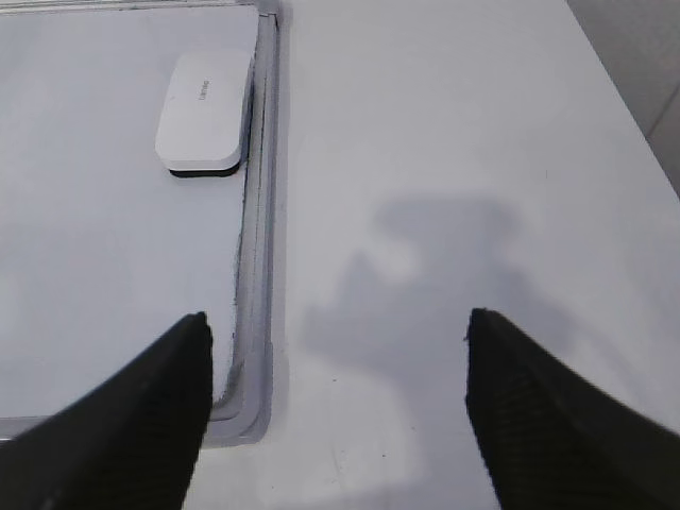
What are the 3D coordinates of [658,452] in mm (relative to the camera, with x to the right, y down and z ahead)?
(41, 28, 69)

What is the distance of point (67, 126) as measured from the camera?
0.438 meters

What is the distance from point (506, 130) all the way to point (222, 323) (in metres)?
0.278

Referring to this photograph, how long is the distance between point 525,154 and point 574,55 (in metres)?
0.146

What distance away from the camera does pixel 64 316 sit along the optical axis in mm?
334

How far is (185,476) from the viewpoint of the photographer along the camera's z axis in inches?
3.88

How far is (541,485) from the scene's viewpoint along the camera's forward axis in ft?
0.276

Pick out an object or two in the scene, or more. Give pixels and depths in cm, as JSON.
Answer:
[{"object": "eraser", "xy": [205, 111], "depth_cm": 39.9}]

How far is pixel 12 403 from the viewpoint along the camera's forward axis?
300mm

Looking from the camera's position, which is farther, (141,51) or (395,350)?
(141,51)

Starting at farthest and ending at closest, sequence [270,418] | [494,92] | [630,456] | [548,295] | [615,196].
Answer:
[494,92] > [615,196] > [548,295] > [270,418] > [630,456]

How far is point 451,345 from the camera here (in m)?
0.325

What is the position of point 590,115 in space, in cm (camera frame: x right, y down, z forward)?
(21.1, -10.2, 44.7)

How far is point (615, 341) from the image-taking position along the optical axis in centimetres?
32.7

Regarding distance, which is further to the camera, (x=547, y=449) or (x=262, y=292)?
(x=262, y=292)

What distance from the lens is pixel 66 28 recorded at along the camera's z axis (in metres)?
0.525

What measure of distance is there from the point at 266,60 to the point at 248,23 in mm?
67

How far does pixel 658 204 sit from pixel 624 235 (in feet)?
0.143
